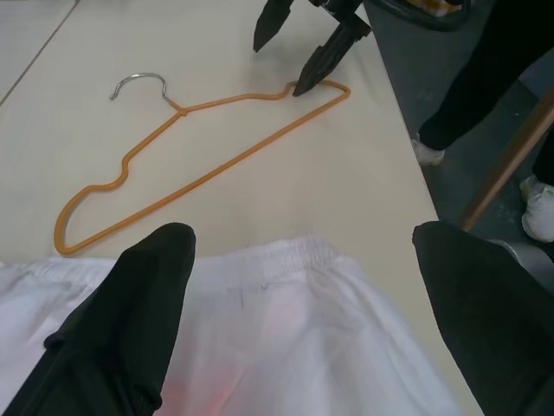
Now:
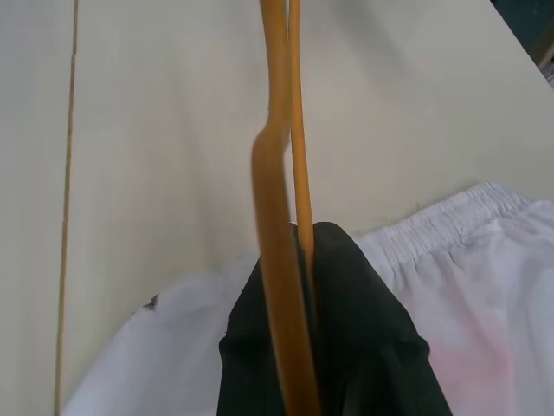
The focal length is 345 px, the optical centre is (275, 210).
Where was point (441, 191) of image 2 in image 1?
[267, 237]
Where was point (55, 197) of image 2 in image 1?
out of view
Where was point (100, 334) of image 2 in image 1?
out of view
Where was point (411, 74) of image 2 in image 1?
[289, 135]
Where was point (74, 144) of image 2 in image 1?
out of view
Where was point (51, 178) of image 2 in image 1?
out of view
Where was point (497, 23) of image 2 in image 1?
[384, 105]
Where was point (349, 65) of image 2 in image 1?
[240, 120]
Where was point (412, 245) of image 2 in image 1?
[215, 280]
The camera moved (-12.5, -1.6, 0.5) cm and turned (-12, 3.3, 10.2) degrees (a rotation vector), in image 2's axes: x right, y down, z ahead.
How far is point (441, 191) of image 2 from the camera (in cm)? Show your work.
Match in image 1: (267, 237)
Lens distortion: small
Without the rotation = (267, 237) rotated by (12, -3.3, -10.2) degrees = (245, 168)
Shift in x = 245 − 441 = -196 px
Pixels from centre = 245 − 275 = -30 px
Depth = (focal length × move right − pixels from centre × move ahead) / shift = (345 × (-12.5) − (-30) × 0.5) / (-196) = (-4312.5 − (-15)) / (-196) = -4297.5 / (-196) = 21.9 cm
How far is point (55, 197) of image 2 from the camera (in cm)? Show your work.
Match in image 1: out of view, so can't triangulate
Estimated depth ≈ 25.3 cm
